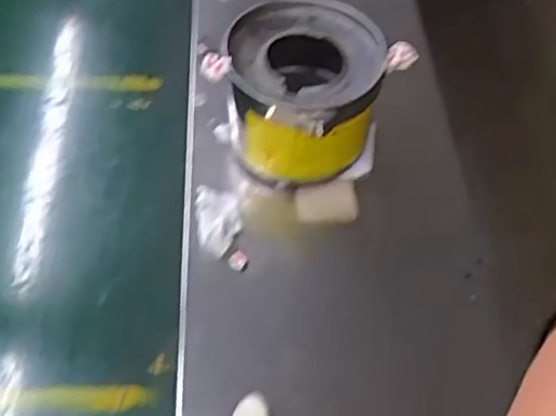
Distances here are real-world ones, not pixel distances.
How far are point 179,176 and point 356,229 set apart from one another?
0.644ft

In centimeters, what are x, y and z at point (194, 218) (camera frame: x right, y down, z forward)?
(-7.3, 0.8, 58.2)

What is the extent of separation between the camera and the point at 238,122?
63.3cm

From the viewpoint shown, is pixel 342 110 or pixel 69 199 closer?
pixel 342 110

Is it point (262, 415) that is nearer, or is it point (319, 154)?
point (262, 415)

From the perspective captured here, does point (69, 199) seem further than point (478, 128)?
No

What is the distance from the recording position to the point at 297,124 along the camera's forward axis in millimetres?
535

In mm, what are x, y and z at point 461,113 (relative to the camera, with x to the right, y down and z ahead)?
(532, -273, 1869)

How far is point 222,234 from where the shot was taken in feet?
1.900

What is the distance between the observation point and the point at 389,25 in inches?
68.11

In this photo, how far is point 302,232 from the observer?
599 mm

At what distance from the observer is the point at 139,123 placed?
0.694 meters

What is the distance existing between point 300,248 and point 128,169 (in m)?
0.202

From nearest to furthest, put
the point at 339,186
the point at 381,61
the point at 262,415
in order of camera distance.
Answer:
the point at 262,415 < the point at 381,61 < the point at 339,186

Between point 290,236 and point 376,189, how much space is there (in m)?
0.104

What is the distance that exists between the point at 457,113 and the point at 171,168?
53.50 inches

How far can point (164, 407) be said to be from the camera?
0.525 metres

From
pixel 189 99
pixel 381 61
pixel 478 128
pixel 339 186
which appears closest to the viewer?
pixel 381 61

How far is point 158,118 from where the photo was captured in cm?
69.6

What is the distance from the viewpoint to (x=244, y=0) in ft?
2.535

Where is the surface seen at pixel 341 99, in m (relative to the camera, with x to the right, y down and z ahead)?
(0.051, -0.088, 0.528)

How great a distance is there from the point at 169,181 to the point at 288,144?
0.154 metres

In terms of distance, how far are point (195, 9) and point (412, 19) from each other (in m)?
1.178
